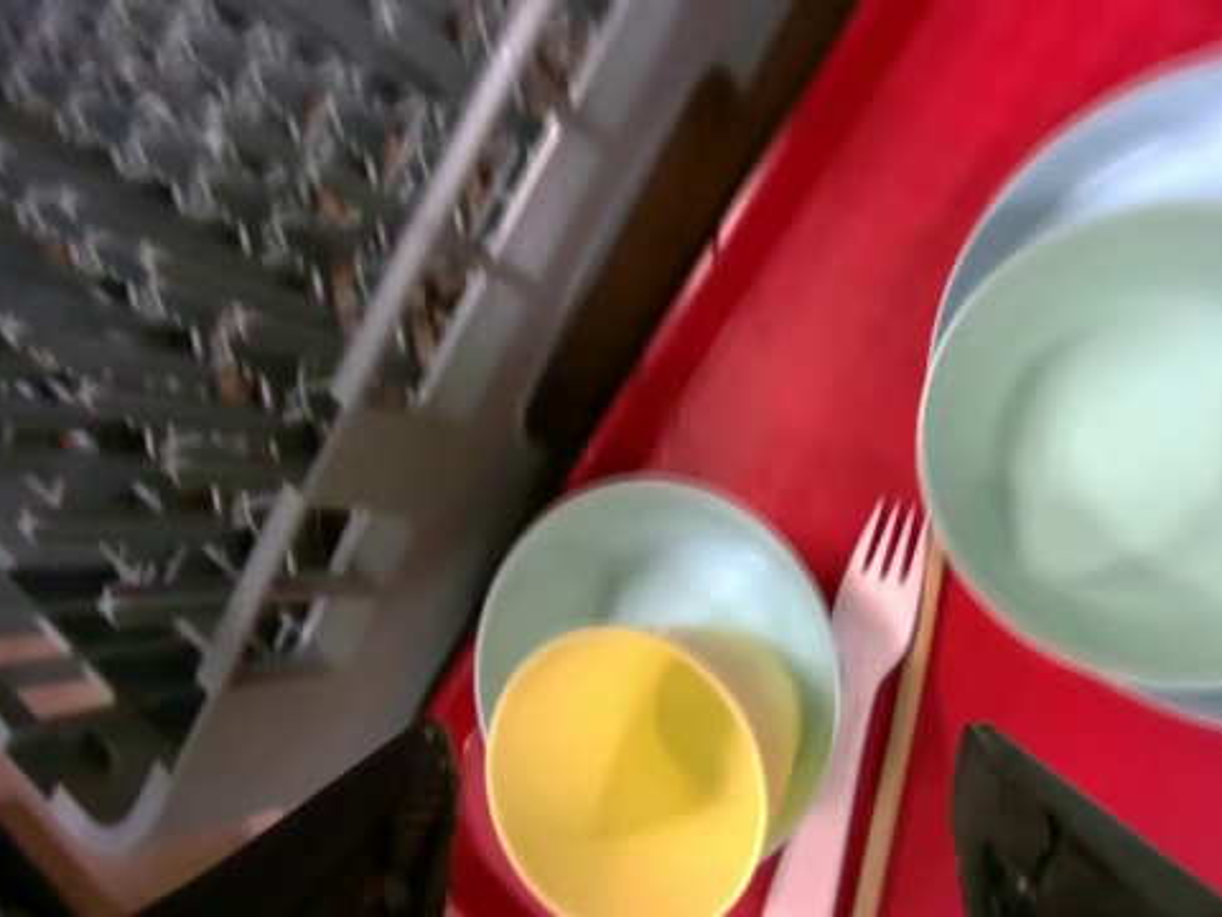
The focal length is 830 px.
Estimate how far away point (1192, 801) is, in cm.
23.4
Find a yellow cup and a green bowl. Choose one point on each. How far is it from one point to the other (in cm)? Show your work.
Yellow cup: at (645, 727), depth ≈ 23.6 cm
Green bowl: at (1205, 434), depth ≈ 23.7 cm
Difference in the image plane ≈ 18.2 cm
Depth difference = 23.7 - 23.6 = 0.1 cm
Total distance = sqrt(difference in the image plane^2 + depth difference^2) = sqrt(18.2^2 + 0.1^2) = 18.2 cm
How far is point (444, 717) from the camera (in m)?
0.310
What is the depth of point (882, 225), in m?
0.279
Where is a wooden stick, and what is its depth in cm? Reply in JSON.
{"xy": [910, 686], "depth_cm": 25.9}
